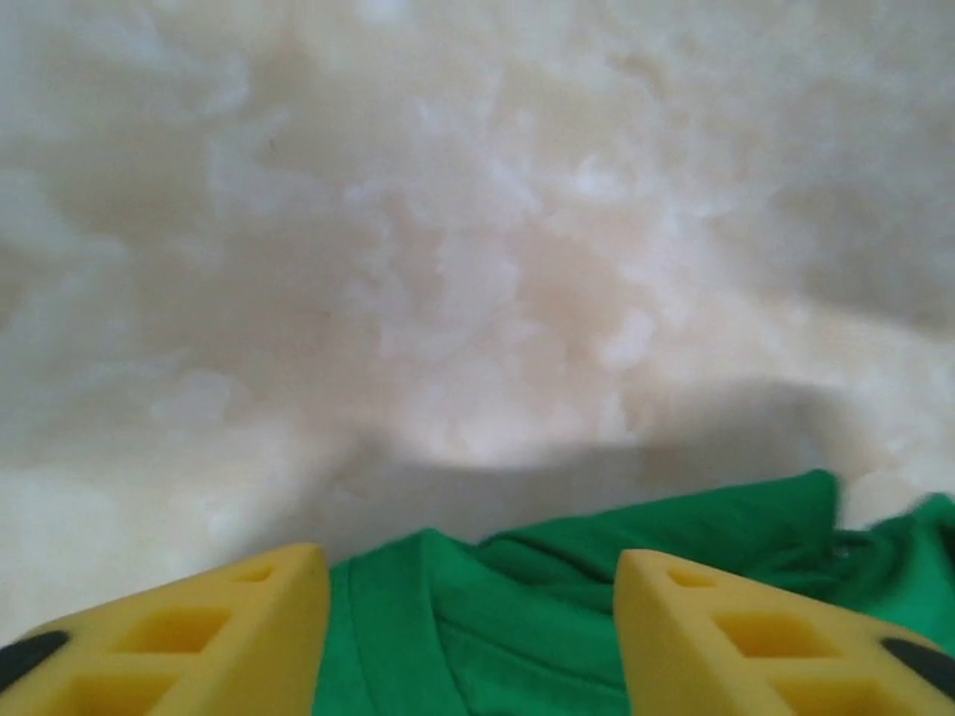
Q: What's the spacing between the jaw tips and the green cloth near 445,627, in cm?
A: Roughly 4.4 cm.
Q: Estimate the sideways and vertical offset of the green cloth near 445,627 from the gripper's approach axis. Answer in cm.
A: 0.6 cm left / 3.8 cm down.
